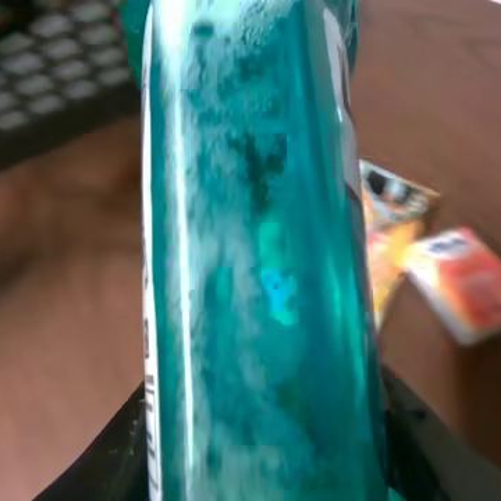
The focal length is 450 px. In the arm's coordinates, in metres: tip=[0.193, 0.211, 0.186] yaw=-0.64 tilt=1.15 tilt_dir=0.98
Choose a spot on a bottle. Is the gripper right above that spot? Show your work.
Bottle: pixel (255, 251)
Going straight down, the gripper lands at: (256, 414)
Error right in the image ~ 0.004 m
Error up in the image ~ 0.007 m
Image right, in the arm's axes = (cos(yaw), sin(yaw)) = (cos(-0.64), sin(-0.64)) = (0.802, -0.597)
Image up, in the arm's axes = (-sin(yaw), cos(yaw)) = (0.597, 0.802)
Move = error right * image right + error up * image up = 0.004 * (0.802, -0.597) + 0.007 * (0.597, 0.802) = (0.007, 0.003) m
Goal = tip + move = (0.193, 0.211) + (0.007, 0.003) = (0.200, 0.214) m
Length of the move = sqrt(0.007**2 + 0.003**2) = 0.008 m
Lined up (within 0.02 m)? 0.008 < 0.02, so yes
